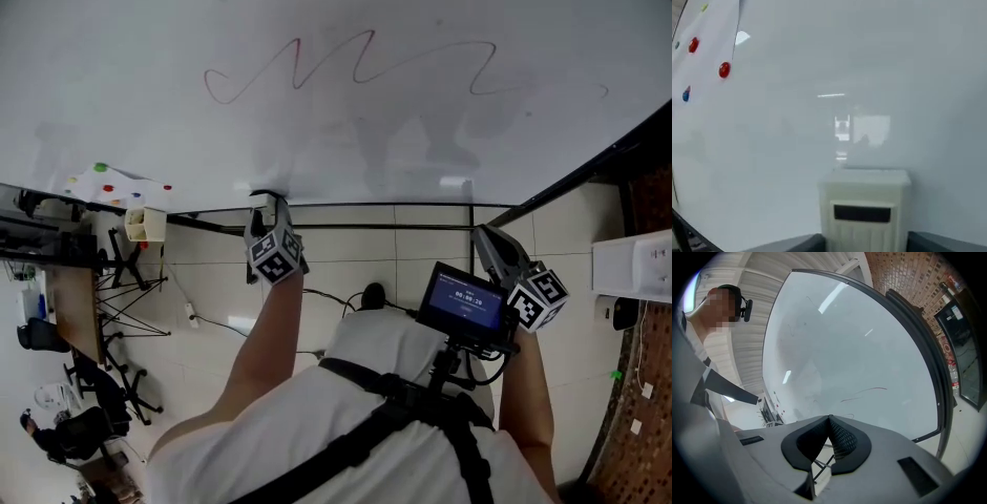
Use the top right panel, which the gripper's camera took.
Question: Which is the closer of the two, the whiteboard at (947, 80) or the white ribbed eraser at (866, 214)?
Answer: the white ribbed eraser

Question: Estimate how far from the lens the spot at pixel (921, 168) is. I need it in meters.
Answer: 0.099 meters

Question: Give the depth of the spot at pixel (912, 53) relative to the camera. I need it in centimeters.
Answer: 10.9 centimeters

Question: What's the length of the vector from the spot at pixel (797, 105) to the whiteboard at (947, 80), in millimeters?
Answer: 128 millimeters

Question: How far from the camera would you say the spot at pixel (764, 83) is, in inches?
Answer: 6.7 inches

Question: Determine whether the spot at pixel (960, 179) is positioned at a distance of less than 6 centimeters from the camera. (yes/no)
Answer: no

